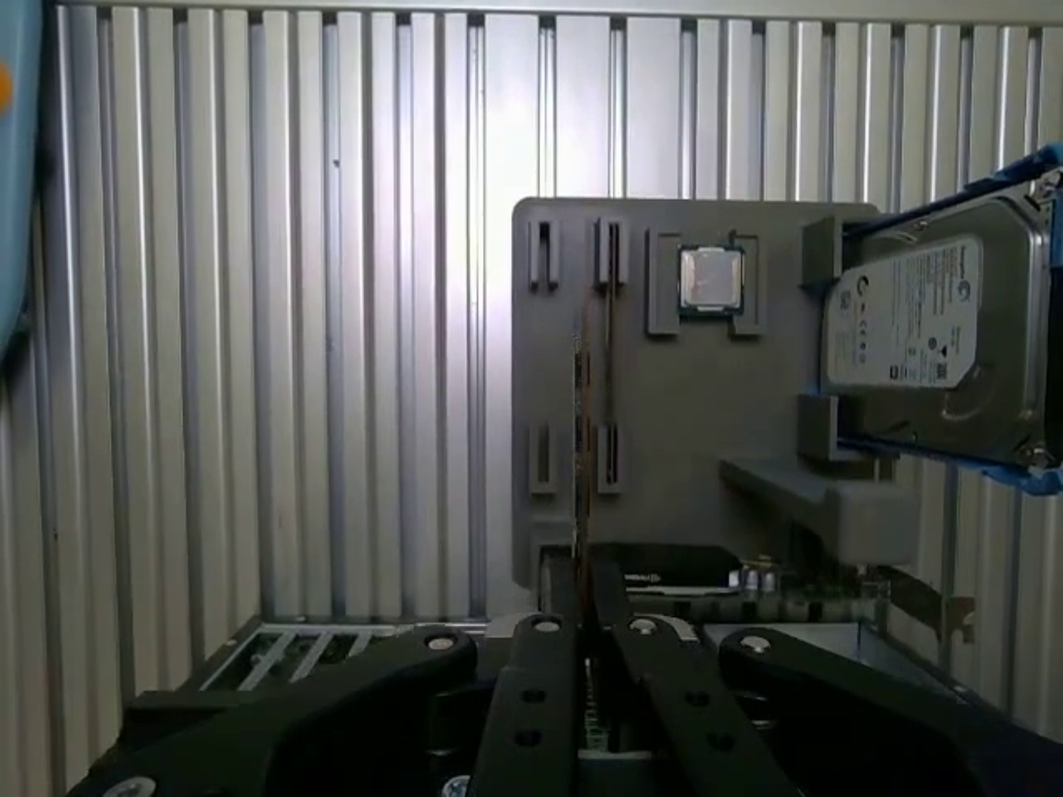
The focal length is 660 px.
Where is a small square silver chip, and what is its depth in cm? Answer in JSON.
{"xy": [713, 279], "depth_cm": 34.5}
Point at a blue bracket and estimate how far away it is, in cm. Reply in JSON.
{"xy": [1032, 168], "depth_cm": 22.0}
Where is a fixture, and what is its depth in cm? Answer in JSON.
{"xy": [698, 414], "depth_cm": 35.9}
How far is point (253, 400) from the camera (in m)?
0.36
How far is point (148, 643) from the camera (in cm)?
36.6
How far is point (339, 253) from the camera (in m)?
0.36
